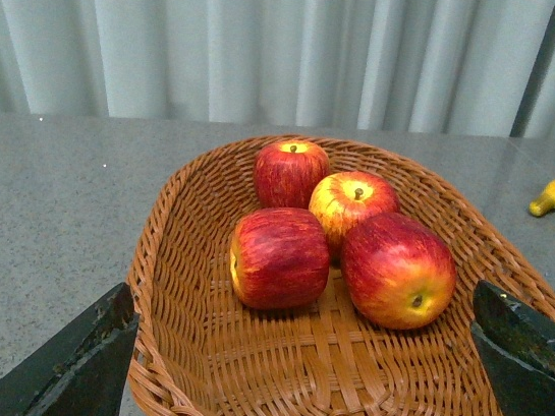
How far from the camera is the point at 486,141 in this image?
0.637 metres

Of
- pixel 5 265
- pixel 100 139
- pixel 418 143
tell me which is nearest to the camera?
pixel 5 265

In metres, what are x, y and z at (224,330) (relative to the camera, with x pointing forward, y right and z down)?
(0.268, -0.035, 0.081)

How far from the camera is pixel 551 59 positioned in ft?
2.017

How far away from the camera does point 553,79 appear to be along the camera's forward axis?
0.623 m

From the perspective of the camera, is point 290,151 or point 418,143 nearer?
point 290,151

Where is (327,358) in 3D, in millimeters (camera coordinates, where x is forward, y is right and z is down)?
(253, 31, 93)

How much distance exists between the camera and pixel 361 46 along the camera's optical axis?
0.617 m

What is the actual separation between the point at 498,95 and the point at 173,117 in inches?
20.52

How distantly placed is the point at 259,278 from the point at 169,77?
0.497 m

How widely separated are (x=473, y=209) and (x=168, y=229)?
228 mm

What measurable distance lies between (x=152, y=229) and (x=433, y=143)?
48.6cm

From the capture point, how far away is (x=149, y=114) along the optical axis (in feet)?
2.136

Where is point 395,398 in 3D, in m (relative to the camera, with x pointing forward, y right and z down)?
(0.233, 0.067, 0.108)

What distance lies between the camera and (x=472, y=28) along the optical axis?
0.612m

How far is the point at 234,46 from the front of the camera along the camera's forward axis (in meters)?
0.596

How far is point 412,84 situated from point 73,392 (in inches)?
26.61

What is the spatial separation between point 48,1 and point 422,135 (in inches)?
23.57

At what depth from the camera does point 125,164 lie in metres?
0.499

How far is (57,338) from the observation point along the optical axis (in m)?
0.074

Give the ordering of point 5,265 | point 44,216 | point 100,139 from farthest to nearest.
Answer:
point 100,139, point 44,216, point 5,265

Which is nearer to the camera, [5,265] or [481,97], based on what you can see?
[5,265]
